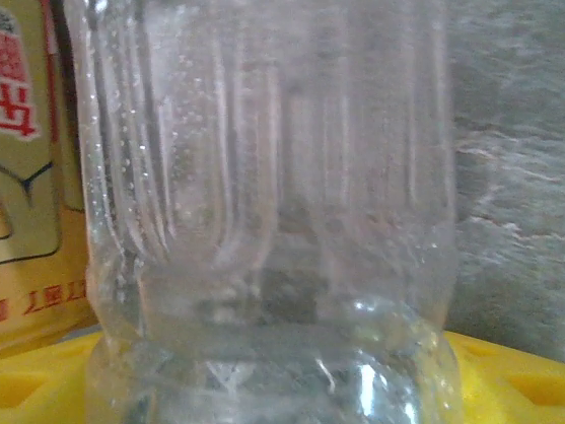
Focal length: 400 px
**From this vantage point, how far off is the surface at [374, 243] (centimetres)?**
10.5 cm

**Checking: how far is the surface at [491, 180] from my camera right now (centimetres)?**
9.2 cm

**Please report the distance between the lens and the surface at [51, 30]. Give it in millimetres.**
104 mm

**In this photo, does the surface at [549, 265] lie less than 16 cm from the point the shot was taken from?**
Yes

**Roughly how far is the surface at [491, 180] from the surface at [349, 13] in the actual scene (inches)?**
2.2 in

